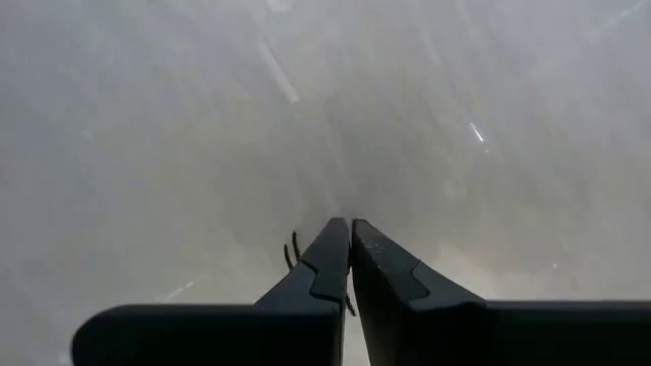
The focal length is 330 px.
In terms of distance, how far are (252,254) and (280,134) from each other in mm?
44

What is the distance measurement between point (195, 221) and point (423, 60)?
93mm

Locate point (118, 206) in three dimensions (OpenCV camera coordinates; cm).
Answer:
(-7.6, 0.9, 12.1)

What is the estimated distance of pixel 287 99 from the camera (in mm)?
105

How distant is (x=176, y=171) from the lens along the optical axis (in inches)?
4.54

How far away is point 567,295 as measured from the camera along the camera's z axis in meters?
0.105

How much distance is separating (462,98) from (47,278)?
0.554ft

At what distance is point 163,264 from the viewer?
123mm

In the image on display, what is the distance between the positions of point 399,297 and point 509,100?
0.231 ft

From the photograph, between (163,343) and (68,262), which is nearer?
(163,343)

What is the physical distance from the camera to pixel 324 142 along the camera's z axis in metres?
0.106

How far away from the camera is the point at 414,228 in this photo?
108 mm

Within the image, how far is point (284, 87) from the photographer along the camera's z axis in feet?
0.344

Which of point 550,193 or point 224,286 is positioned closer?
point 550,193

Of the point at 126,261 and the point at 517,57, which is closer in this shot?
the point at 517,57

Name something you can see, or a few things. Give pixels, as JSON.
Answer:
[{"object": "black spider", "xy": [296, 250]}]

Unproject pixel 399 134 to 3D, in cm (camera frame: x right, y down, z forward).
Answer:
(2.4, -1.5, 10.3)

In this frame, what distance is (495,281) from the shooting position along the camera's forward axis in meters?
0.108
